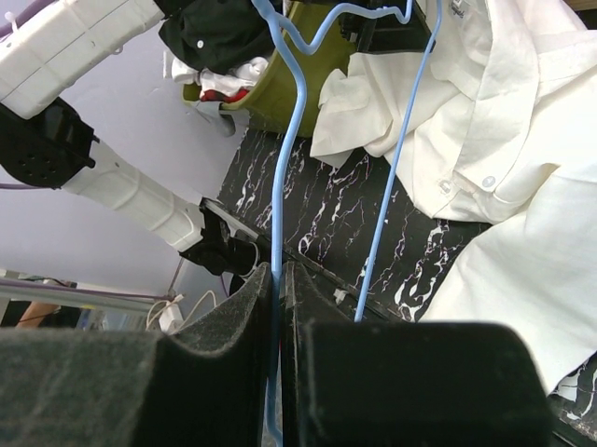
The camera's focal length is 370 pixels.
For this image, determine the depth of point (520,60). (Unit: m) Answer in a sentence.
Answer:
The range from the camera to point (520,60) is 0.290 m.
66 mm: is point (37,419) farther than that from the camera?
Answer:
No
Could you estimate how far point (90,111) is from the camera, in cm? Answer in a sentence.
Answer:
Point (90,111) is at a depth of 73.5 cm.
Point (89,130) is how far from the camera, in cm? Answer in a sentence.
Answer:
Point (89,130) is at a depth of 43.1 cm.
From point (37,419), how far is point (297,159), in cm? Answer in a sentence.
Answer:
In the real scene, point (37,419) and point (297,159) are separated by 65.6 cm, point to point.
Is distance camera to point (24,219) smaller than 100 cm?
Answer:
Yes
